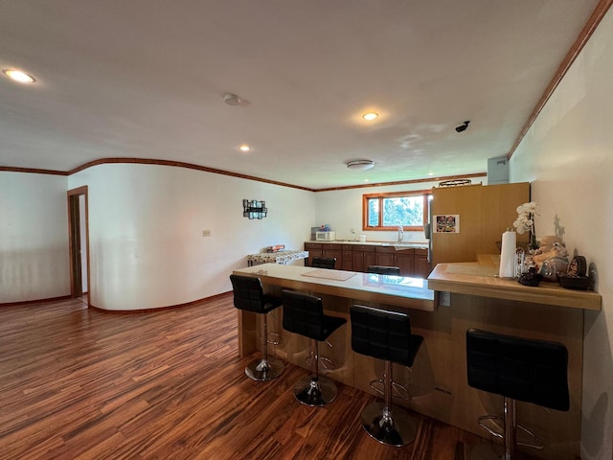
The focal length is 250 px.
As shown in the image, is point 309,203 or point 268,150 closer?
point 268,150

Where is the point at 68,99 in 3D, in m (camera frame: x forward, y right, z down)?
(2.07, -1.96, -1.08)

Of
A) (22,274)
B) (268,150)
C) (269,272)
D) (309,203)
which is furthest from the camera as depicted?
(309,203)

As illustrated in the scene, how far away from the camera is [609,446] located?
116 cm

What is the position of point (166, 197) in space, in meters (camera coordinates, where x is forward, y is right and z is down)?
(4.25, -2.37, -0.54)

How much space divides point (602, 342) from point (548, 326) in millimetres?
292

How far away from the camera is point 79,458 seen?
1.60 meters

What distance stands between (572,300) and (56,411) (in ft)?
11.6

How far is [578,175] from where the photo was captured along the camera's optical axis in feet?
4.75

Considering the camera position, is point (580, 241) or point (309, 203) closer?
point (580, 241)

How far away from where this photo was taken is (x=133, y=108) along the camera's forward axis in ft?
7.46

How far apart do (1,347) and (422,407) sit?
4.71 m

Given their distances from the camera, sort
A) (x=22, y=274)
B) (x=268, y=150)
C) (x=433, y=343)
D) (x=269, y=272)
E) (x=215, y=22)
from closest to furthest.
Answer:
(x=215, y=22) < (x=433, y=343) < (x=269, y=272) < (x=268, y=150) < (x=22, y=274)

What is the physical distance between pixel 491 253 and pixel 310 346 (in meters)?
2.06

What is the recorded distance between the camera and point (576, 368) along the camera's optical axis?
145 centimetres

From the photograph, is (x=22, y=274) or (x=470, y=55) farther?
(x=22, y=274)

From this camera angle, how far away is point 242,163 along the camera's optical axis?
434 centimetres

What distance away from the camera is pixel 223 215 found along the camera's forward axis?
5016 mm

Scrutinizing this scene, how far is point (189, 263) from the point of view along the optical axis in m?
4.50

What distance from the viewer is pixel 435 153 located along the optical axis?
3.77 metres

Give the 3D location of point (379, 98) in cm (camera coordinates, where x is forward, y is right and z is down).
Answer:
(210, 61, -110)

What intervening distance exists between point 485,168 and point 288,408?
17.1ft

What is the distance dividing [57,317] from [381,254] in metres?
6.16
